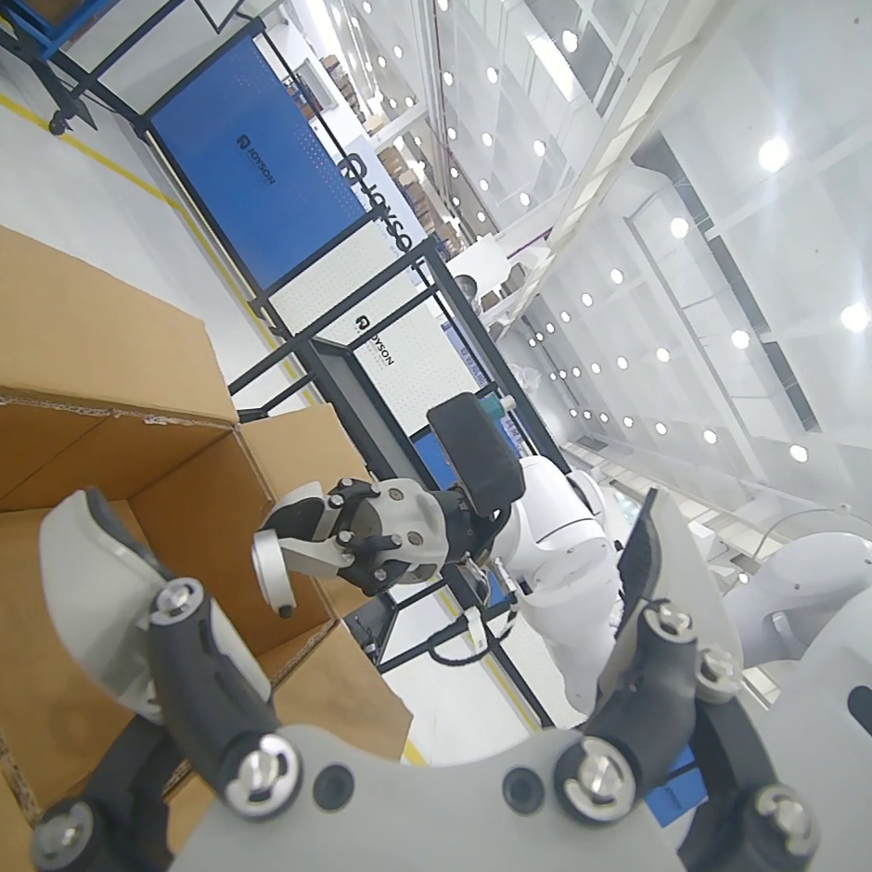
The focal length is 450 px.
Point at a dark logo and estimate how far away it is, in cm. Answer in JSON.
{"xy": [245, 142], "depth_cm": 280.4}
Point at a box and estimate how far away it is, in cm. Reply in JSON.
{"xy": [22, 377], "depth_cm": 24.3}
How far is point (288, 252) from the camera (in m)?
2.951
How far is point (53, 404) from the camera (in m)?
0.266
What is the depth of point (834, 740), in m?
0.294
